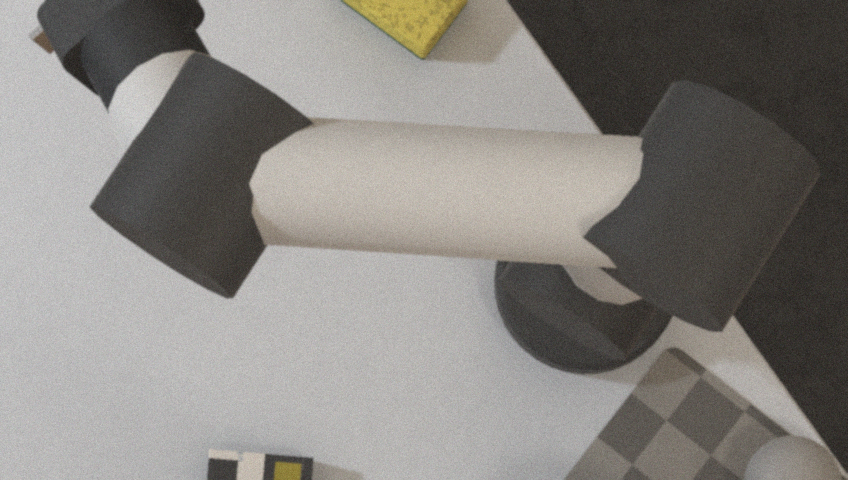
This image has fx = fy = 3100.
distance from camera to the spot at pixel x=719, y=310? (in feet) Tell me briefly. Looks like 6 ft.
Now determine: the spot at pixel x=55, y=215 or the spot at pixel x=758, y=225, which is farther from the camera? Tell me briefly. Farther: the spot at pixel x=55, y=215
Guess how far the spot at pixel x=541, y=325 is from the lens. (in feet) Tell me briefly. Roughly 7 ft.
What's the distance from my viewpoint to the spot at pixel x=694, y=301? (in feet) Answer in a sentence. Its depth is about 6 ft.
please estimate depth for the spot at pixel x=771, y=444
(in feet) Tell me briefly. Roughly 7 ft.
